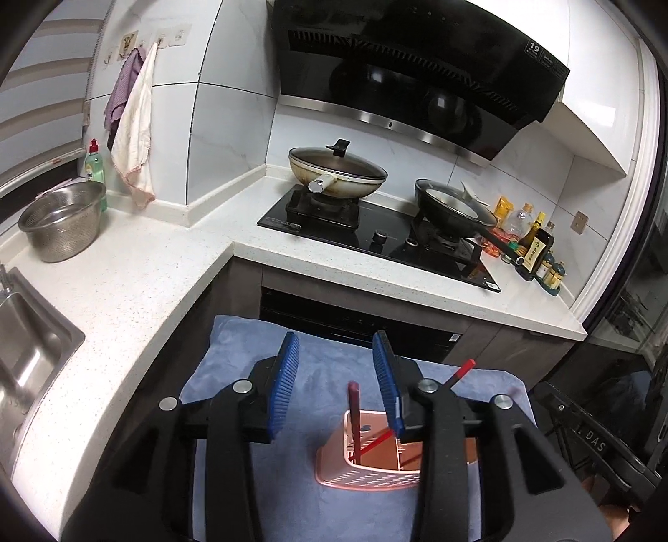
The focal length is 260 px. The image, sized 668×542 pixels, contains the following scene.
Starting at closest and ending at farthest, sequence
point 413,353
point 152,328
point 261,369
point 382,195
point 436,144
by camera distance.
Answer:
point 261,369 → point 152,328 → point 413,353 → point 436,144 → point 382,195

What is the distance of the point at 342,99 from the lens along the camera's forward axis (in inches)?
31.00

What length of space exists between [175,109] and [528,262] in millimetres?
1283

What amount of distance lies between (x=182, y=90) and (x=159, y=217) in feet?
1.06

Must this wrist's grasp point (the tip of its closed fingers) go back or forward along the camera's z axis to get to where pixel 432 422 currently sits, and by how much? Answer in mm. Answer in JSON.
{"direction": "back", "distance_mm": 70}

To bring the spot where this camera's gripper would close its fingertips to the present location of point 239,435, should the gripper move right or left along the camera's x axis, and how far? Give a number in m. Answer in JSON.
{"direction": "left", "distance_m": 0.026}

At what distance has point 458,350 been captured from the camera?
2.361 feet

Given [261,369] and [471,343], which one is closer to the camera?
[261,369]

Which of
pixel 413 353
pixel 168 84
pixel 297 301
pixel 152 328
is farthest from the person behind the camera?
pixel 413 353

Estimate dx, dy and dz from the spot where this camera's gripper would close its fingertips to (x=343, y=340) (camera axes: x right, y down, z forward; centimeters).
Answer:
(2.6, 16.7, 59.6)

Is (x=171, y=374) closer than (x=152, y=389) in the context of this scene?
No

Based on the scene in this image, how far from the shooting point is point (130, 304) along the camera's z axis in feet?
1.08

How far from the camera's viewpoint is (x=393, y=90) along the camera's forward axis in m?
0.71

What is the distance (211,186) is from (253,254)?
0.26m

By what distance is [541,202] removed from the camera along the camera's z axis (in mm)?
956

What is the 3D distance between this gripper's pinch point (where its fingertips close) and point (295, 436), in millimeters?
269

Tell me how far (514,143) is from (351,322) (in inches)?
41.27

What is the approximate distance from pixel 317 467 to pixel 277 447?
63mm

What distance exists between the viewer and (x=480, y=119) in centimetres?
69.7

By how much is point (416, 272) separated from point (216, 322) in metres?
0.50

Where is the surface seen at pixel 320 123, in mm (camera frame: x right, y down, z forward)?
(-60, -599, 920)

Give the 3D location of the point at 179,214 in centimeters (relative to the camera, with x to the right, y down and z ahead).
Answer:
(-38.0, -13.9, 53.5)

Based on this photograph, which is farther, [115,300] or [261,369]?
[115,300]

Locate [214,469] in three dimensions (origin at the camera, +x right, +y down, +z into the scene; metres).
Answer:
(-0.029, 0.048, 0.043)

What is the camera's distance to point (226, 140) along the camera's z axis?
623 millimetres

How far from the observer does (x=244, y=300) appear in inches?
26.76

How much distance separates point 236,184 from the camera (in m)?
0.77
